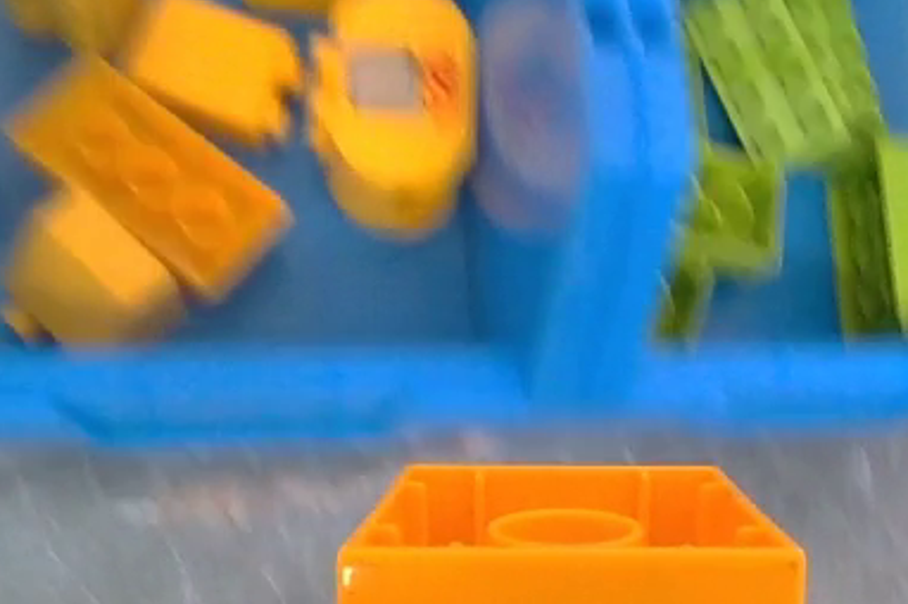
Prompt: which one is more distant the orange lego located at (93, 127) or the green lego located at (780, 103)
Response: The green lego.

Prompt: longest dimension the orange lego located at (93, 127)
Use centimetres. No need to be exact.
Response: 7 cm.

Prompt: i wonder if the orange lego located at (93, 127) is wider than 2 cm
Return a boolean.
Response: True

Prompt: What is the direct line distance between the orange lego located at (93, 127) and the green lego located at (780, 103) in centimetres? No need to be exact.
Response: 21 cm.

